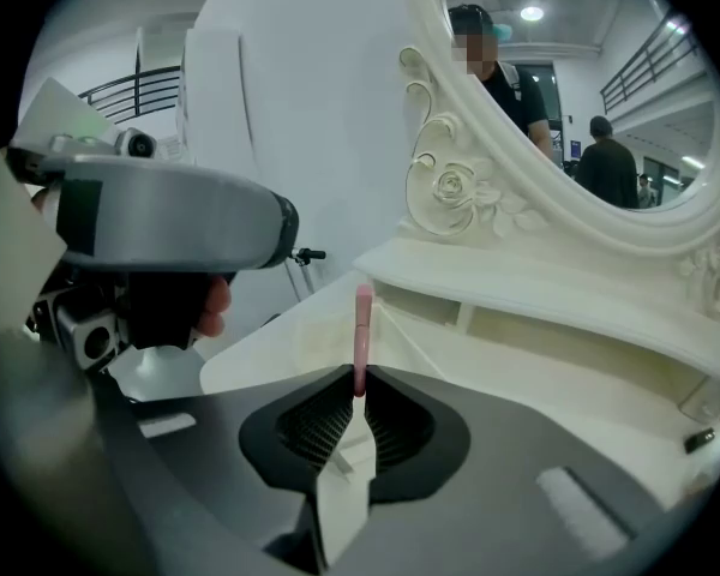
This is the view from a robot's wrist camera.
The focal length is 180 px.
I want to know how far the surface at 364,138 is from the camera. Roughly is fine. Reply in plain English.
The depth is 31 centimeters.

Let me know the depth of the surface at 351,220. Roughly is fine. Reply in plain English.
Somewhere near 45 centimeters.

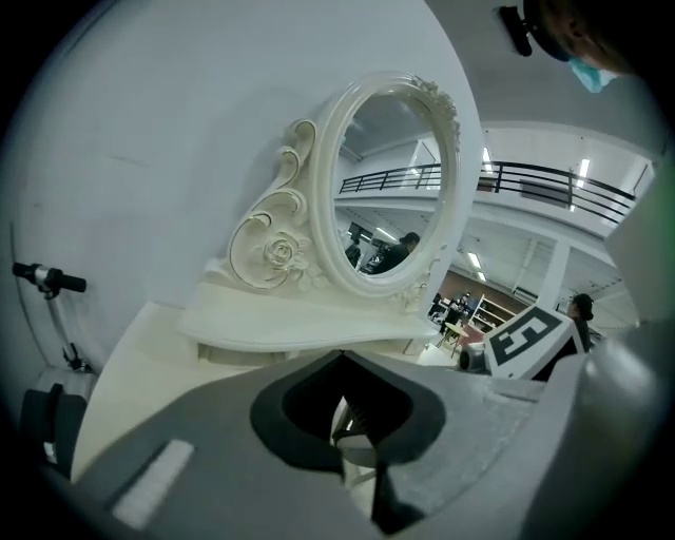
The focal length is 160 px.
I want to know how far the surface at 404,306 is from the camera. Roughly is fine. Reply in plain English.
The depth is 56 centimeters.

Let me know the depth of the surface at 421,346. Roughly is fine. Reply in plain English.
Somewhere near 49 centimeters.

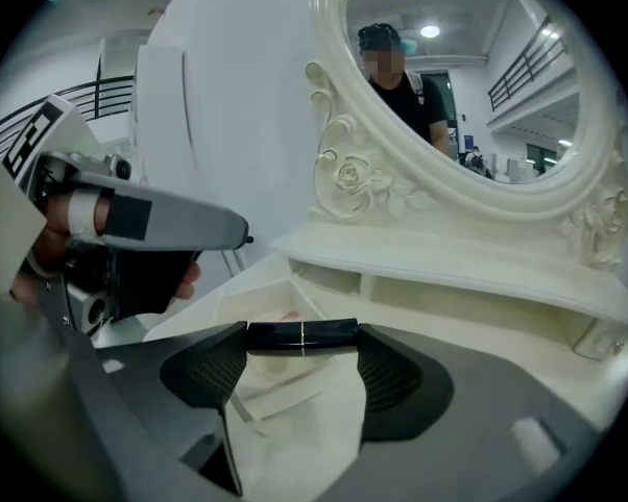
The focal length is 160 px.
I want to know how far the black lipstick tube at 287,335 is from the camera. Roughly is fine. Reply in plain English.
The depth is 8 centimeters.

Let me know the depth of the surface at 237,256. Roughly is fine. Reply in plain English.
Somewhere near 70 centimeters.

